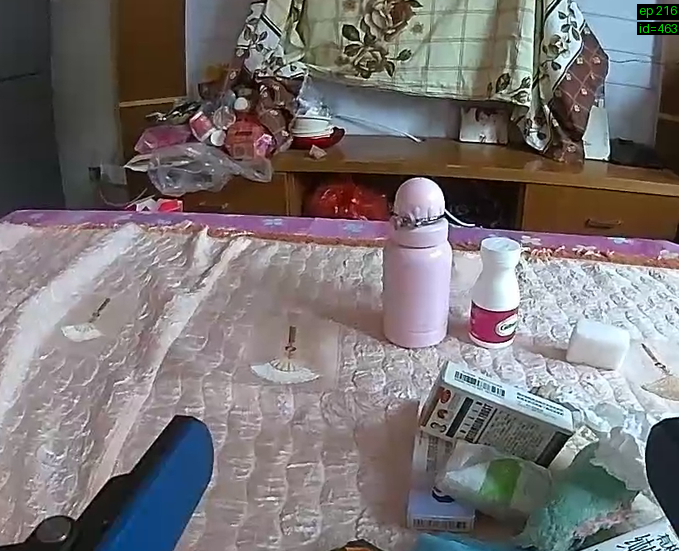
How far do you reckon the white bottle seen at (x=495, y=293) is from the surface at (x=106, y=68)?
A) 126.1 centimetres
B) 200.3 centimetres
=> B) 200.3 centimetres
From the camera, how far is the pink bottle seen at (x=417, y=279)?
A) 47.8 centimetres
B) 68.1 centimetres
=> A) 47.8 centimetres
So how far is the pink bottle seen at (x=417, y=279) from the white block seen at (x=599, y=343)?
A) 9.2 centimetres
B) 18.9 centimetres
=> B) 18.9 centimetres
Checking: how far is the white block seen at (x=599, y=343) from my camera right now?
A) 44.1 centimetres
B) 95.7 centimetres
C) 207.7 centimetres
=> A) 44.1 centimetres
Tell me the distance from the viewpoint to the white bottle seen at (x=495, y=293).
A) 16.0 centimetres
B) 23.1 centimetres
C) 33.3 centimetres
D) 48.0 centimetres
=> D) 48.0 centimetres
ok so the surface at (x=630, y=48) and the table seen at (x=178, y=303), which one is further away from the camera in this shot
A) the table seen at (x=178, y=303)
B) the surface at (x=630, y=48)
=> B) the surface at (x=630, y=48)
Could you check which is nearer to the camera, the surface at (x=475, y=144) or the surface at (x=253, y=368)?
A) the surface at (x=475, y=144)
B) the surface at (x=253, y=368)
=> B) the surface at (x=253, y=368)
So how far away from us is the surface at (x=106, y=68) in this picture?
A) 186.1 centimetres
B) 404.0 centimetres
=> A) 186.1 centimetres
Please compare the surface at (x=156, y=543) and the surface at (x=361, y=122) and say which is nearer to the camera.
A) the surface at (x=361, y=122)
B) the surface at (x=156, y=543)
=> B) the surface at (x=156, y=543)
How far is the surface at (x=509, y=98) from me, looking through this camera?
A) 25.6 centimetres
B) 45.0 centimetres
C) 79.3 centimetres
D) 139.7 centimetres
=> D) 139.7 centimetres
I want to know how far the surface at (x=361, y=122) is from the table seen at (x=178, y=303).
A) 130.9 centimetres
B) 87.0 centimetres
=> A) 130.9 centimetres
